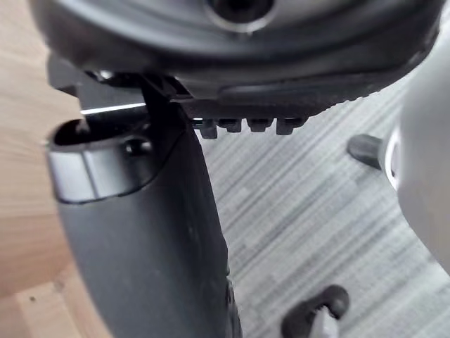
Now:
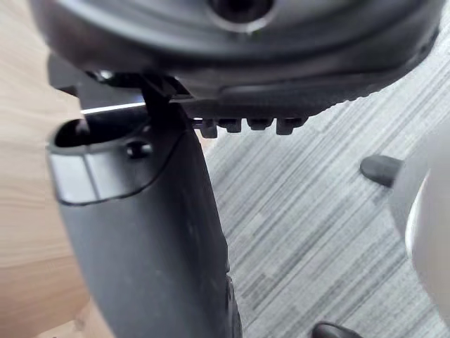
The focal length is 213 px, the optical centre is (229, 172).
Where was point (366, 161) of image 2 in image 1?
[354, 140]
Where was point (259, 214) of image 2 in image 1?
[243, 188]
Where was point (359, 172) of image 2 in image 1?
[345, 152]
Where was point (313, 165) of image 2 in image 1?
[301, 143]
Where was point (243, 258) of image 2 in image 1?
[226, 229]
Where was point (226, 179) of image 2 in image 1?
[213, 152]
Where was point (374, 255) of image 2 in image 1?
[350, 231]
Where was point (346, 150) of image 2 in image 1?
[336, 129]
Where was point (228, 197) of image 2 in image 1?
[214, 170]
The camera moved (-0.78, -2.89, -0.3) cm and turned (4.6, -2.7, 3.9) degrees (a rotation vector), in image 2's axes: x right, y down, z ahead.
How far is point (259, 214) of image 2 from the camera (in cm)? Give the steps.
Match in image 1: (243, 188)
Lens distortion: small
With the camera's turn undone = (243, 188) rotated by (-4.6, 2.7, -3.9) degrees = (255, 204)
Shift in y = 204 - 214 = -10 px
Pixels from centre = 204 - 172 = 32 px
Depth = (focal length * move down - pixels from centre * move ahead) / shift = (213 * (-2.89) - 32 * (-0.3)) / (-10) = (-615.57 - (-9.6)) / (-10) = -605.97 / (-10) = 60.6 cm
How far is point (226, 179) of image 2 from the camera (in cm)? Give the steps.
Match in image 1: (213, 152)
Lens distortion: small
With the camera's turn undone = (213, 152) rotated by (-4.6, 2.7, -3.9) degrees = (222, 170)
Shift in y = 170 - 179 = -9 px, too small to triangulate
Depth: about 66.4 cm
